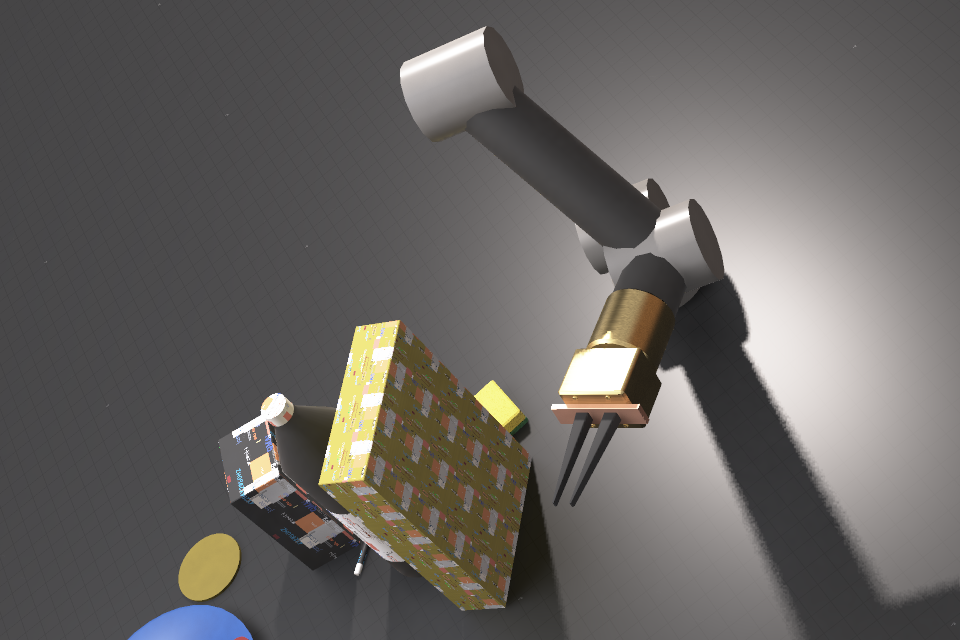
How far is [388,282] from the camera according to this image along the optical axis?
2.498m

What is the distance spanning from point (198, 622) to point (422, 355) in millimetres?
498

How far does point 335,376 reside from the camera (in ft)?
8.050

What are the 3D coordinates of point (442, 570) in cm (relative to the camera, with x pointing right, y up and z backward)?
(-3.9, -26.3, -207.7)

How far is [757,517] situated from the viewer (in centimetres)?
203.7

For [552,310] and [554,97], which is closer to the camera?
[552,310]

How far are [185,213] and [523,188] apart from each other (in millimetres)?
560

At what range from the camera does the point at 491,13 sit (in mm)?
2685

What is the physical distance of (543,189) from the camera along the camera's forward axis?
1.854 m

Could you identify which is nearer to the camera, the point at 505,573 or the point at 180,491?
the point at 505,573

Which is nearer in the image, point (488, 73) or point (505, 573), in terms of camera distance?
point (488, 73)

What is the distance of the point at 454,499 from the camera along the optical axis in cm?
206.9

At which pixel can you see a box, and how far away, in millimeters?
(426, 467), 2029 millimeters

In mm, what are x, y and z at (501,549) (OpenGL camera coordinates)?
(23, -248, -2141)

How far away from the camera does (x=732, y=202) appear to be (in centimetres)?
228.7

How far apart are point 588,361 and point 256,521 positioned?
580 mm

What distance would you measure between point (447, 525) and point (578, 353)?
33.4 cm

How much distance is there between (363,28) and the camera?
280.7 cm
